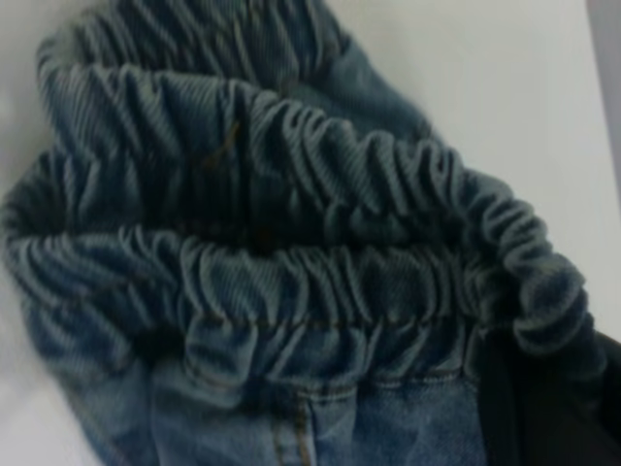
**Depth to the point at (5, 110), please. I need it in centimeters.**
23.0 centimeters, roughly.

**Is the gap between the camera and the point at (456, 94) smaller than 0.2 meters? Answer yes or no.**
no

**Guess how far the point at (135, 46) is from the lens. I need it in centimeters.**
Roughly 22.2 centimeters from the viewpoint.

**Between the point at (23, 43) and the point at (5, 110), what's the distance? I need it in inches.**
Around 1.1 inches, point to point.

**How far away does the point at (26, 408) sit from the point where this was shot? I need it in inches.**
10.0 inches.

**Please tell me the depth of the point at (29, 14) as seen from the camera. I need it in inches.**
I'd say 9.1 inches.

